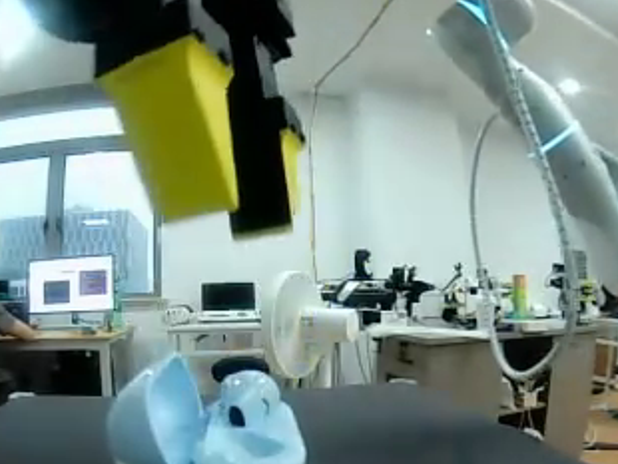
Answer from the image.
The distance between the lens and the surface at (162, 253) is 9 ft.
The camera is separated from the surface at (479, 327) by 5 ft.
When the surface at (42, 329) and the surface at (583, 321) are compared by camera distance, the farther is the surface at (42, 329).
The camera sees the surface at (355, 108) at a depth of 10 ft.
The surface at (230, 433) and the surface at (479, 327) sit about 6 ft from each other.
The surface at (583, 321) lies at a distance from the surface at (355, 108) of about 7 ft.
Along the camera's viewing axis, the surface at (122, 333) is 7 ft out.
